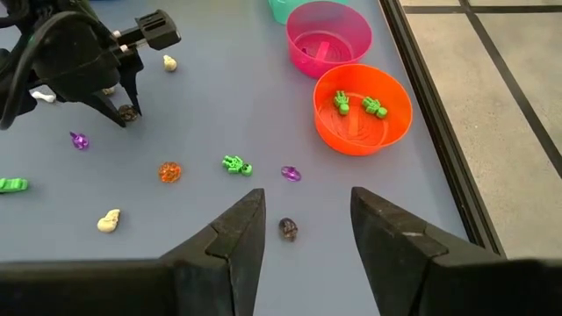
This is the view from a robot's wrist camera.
Question: is the teal bin located at x=279, y=14 too far away for the fingertips if they can only reach 80 cm? Return JSON.
Answer: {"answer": false}

Question: Quick check: is the pink bowl located at x=328, y=29 within 20 cm of the fingertips on the gripper, as the crow flies? Return JSON.
Answer: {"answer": false}

Question: Hey, the gripper's getting a bit close to the round orange plastic bowl located at x=356, y=132 — which way should it scoot sideways to back off? Return JSON.
Answer: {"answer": "left"}

Question: When the round orange plastic bowl located at x=356, y=132 is moved to the teal bin located at x=279, y=14, is the motion up or down in the image? Return JSON.
Answer: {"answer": "up"}

